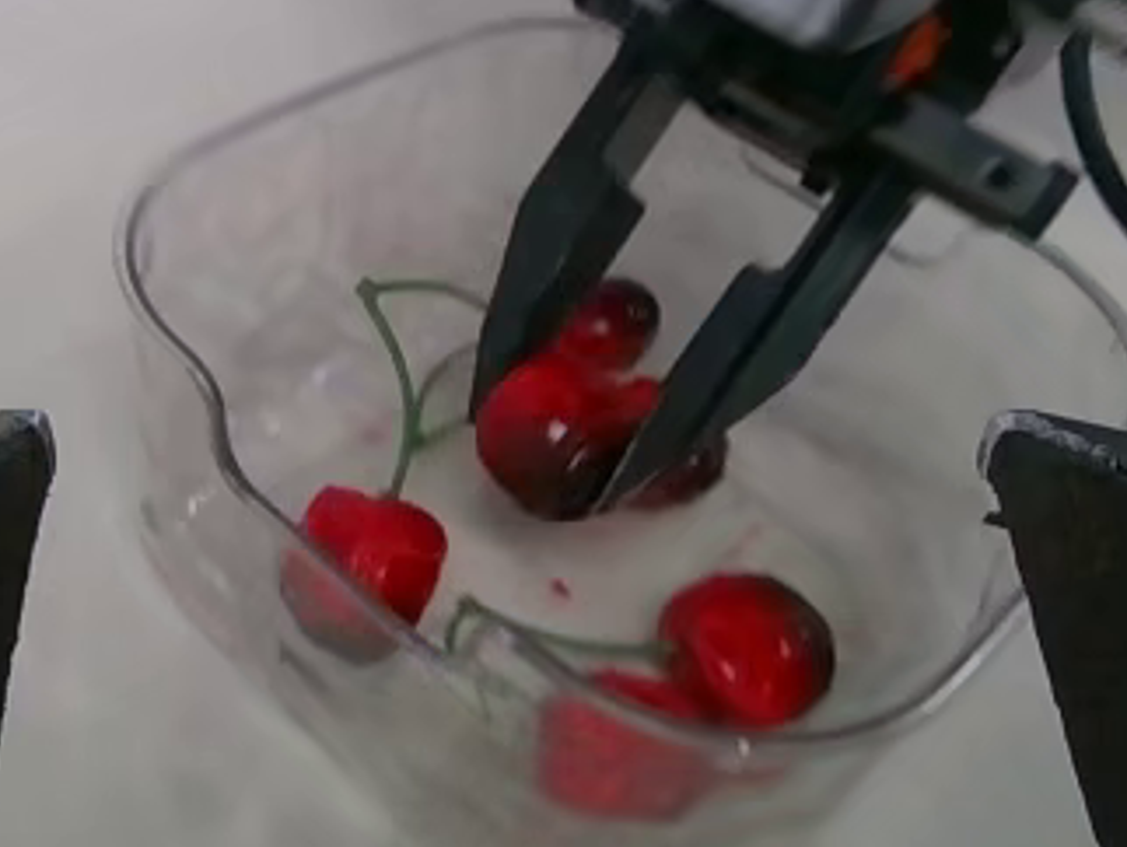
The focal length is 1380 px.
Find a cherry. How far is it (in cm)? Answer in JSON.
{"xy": [747, 642], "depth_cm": 25.1}
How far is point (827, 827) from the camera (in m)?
0.246
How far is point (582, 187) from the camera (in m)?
0.264
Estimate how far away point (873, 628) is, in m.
0.278
